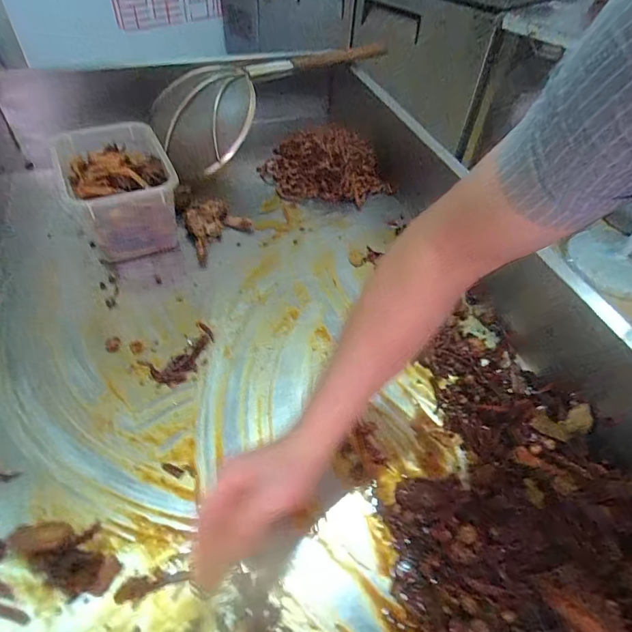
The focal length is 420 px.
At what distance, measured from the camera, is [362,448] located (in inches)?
20.01

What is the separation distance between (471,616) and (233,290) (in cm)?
48.5

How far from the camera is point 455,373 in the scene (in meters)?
0.58

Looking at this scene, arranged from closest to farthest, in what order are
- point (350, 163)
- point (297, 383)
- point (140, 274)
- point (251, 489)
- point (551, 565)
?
point (251, 489)
point (551, 565)
point (297, 383)
point (140, 274)
point (350, 163)

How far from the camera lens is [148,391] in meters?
0.54

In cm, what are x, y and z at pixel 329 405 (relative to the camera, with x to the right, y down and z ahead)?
(1.2, 7.9, 37.3)

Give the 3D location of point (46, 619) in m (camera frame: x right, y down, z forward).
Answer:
(-0.242, 0.273, 0.382)

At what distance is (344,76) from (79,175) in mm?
555

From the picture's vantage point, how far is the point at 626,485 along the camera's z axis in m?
0.42

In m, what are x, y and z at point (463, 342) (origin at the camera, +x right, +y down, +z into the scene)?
(0.214, 0.038, 0.615)

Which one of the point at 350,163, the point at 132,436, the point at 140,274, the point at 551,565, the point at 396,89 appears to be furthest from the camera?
the point at 396,89

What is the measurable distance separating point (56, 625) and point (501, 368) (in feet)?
1.87

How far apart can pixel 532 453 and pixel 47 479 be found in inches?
21.07

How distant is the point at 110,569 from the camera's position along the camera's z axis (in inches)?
16.13

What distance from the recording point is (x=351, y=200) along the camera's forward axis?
79.0cm

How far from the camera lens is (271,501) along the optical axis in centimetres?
33.6

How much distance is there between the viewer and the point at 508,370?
582 mm

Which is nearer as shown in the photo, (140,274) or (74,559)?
(74,559)

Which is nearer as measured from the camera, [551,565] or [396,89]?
[551,565]

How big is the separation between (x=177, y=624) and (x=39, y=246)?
574 millimetres

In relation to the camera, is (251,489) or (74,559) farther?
(74,559)

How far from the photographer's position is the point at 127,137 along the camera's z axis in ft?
2.29

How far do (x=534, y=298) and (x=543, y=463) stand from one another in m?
0.26
